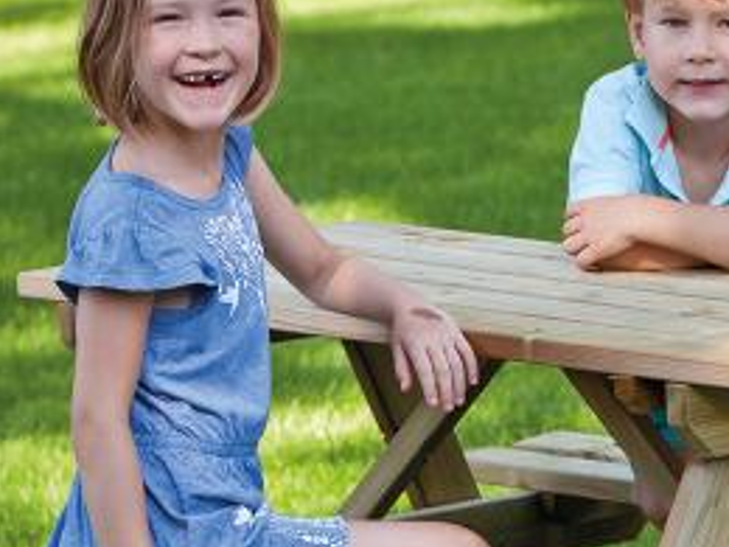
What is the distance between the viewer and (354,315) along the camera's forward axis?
8996mm

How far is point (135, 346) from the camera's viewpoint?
26.6 ft

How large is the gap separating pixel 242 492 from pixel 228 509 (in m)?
0.06

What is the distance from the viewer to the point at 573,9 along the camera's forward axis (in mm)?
22925

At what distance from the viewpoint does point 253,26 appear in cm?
826

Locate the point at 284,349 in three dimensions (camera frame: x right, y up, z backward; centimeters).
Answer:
(-20, -18, -1494)

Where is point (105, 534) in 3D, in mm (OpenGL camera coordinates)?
(-342, -344, -8072)

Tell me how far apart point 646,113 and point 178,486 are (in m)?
1.66

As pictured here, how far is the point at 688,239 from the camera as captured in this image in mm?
9226

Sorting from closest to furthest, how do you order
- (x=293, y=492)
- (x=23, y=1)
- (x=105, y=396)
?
(x=105, y=396) → (x=293, y=492) → (x=23, y=1)

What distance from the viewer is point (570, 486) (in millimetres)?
10324

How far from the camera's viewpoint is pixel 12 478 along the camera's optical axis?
12.8m

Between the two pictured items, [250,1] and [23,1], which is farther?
[23,1]

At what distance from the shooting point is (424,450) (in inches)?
379

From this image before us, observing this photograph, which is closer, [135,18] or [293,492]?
[135,18]

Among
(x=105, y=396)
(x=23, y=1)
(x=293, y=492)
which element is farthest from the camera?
(x=23, y=1)

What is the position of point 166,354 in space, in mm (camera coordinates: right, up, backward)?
(-266, -109, -8231)

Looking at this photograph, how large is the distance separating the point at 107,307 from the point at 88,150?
1110 centimetres

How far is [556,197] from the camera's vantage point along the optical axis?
17.4 metres

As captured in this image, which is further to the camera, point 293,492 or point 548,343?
point 293,492

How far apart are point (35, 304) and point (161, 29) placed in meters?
7.43

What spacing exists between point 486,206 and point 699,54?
25.7ft

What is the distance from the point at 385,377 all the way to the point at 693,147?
0.85 meters
